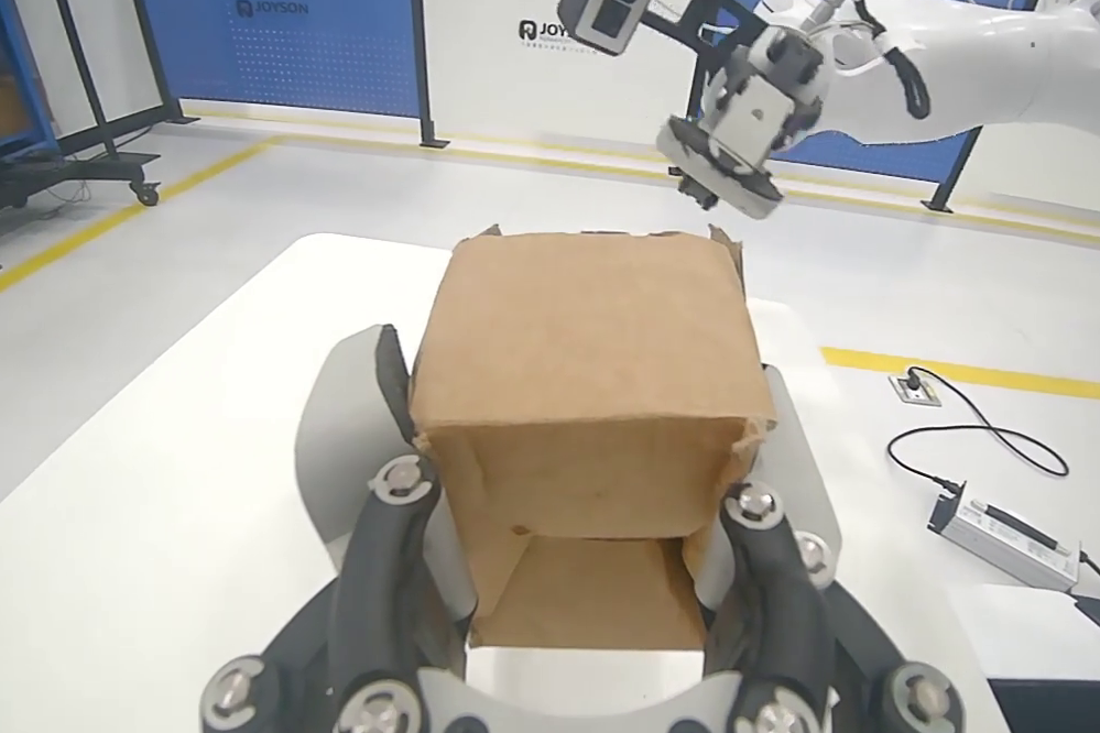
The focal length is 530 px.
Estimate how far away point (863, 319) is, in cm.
188.0
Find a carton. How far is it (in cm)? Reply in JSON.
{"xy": [590, 390], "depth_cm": 9.5}
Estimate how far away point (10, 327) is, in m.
1.369
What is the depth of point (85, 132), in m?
2.381
